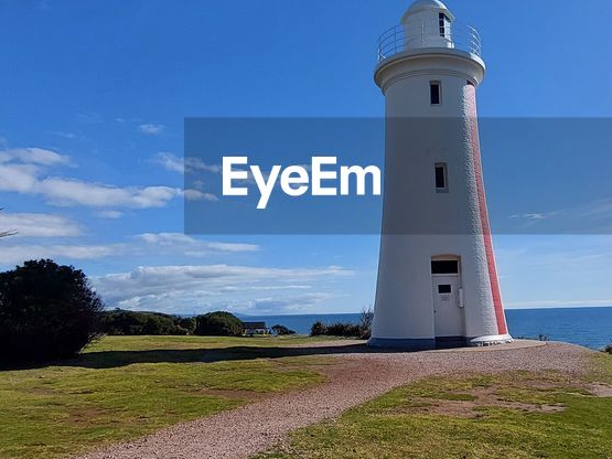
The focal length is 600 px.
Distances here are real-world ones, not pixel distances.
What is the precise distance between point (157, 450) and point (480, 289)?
44.1 feet

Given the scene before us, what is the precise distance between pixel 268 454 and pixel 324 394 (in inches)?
164

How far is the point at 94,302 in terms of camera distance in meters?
16.8

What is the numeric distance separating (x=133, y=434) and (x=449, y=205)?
12932mm

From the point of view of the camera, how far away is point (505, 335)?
65.0ft

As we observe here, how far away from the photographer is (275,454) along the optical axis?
23.3 feet

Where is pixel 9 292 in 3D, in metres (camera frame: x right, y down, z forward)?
(-6.80, 1.41, 15.65)

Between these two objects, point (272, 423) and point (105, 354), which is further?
point (105, 354)

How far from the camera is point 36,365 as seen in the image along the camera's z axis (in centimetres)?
1553

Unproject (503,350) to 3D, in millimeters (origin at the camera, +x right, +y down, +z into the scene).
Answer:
(5922, 3517, 17176)

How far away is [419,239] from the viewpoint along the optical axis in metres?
18.9

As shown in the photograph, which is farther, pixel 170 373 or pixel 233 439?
pixel 170 373

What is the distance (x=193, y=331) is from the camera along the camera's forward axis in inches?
1129

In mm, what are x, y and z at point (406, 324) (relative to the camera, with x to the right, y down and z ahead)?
(3357, 2977, 18969)

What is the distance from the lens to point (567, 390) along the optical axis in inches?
422

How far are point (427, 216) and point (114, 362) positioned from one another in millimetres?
9717

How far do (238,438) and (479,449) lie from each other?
118 inches

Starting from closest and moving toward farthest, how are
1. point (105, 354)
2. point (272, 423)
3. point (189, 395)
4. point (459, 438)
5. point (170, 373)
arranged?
point (459, 438), point (272, 423), point (189, 395), point (170, 373), point (105, 354)

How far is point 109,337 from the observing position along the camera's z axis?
81.6ft

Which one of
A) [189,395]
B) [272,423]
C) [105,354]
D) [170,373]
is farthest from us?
[105,354]

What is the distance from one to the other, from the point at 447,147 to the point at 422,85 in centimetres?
224

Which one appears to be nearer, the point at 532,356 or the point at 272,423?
the point at 272,423

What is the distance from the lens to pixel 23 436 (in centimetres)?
837
